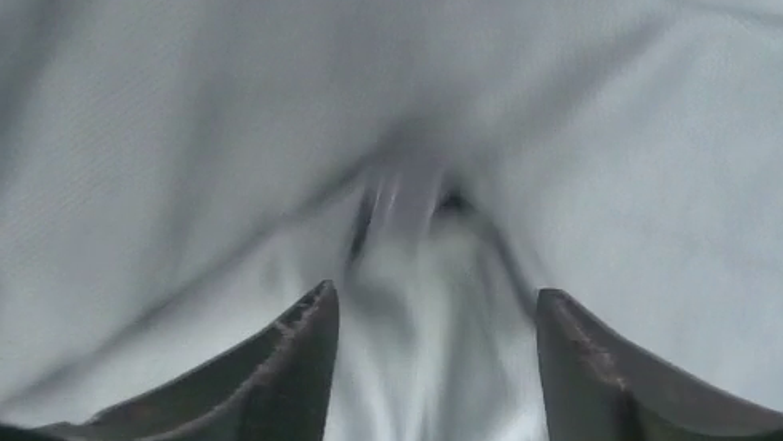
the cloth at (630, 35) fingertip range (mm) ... 85
